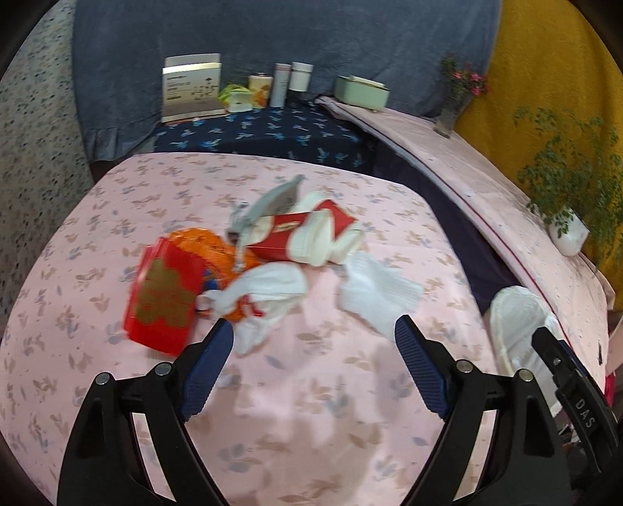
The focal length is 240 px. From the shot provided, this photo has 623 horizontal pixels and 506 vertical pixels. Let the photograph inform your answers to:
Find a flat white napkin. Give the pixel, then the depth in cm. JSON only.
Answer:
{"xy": [380, 294], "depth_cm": 25.4}

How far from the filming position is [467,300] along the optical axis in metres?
0.282

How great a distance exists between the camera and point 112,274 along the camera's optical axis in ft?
0.677

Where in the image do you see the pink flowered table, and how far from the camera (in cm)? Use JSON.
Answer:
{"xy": [312, 409], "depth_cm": 16.9}

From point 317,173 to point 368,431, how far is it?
39.9cm

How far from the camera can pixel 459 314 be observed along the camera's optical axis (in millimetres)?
263

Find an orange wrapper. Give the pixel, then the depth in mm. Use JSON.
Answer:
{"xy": [206, 249], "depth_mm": 237}

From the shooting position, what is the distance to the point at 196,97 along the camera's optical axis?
0.644 metres

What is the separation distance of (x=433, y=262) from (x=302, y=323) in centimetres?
21.8

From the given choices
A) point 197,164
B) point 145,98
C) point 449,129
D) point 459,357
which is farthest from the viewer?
point 449,129

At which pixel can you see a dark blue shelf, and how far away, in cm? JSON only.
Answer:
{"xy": [265, 132], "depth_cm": 60.4}

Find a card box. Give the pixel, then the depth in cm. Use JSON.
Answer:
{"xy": [191, 88], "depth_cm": 60.8}

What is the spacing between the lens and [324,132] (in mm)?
700

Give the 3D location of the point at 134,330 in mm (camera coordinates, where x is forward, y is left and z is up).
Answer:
(136, 133, -58)

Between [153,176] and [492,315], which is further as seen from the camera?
[153,176]

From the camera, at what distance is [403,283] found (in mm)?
242

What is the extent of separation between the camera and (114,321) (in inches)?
6.80

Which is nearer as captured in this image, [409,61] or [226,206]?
[226,206]

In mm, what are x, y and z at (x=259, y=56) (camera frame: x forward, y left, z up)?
(650, 197, 728)

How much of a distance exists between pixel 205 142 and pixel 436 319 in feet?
1.981

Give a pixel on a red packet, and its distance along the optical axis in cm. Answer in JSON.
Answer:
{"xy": [164, 296], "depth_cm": 16.3}

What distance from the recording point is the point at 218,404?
156 millimetres

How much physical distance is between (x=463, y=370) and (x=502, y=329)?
0.280 meters
